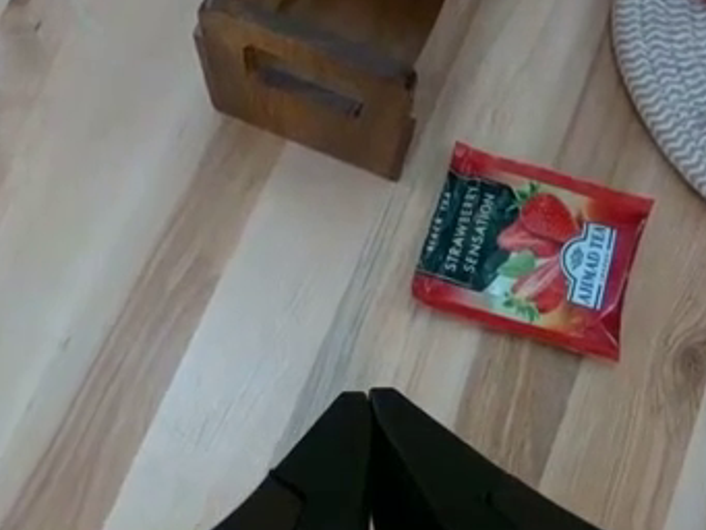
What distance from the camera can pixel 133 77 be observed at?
0.27 meters

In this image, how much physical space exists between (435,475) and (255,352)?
16.9cm

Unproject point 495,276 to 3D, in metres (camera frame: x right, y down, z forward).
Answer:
(0.051, 0.004, 0.244)

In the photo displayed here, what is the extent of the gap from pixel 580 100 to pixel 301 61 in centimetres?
12.1

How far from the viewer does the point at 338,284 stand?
9.68 inches

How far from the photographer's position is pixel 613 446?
233mm

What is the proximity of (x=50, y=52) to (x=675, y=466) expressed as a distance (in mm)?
282

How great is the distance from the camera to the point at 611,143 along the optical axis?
0.27m

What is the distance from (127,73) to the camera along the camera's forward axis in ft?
0.88

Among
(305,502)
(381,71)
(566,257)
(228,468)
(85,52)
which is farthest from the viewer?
(85,52)

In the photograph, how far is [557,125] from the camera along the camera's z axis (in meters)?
0.27

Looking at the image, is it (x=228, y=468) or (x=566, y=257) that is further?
(x=566, y=257)

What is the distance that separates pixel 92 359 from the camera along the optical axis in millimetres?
234

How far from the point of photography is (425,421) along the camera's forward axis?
0.09 metres

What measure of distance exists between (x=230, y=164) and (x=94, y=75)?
0.224 feet

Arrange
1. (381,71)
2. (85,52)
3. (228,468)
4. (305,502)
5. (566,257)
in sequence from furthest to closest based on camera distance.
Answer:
1. (85,52)
2. (566,257)
3. (228,468)
4. (381,71)
5. (305,502)

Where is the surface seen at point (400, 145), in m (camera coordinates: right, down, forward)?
(0.016, -0.041, 0.238)

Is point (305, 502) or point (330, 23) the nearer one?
point (305, 502)

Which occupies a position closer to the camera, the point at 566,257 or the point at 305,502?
the point at 305,502

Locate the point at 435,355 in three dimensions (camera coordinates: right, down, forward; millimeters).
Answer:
(29, 32, 240)

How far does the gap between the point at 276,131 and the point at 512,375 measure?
0.415 ft

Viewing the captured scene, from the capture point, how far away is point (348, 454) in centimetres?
7.9

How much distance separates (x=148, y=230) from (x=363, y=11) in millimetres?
122
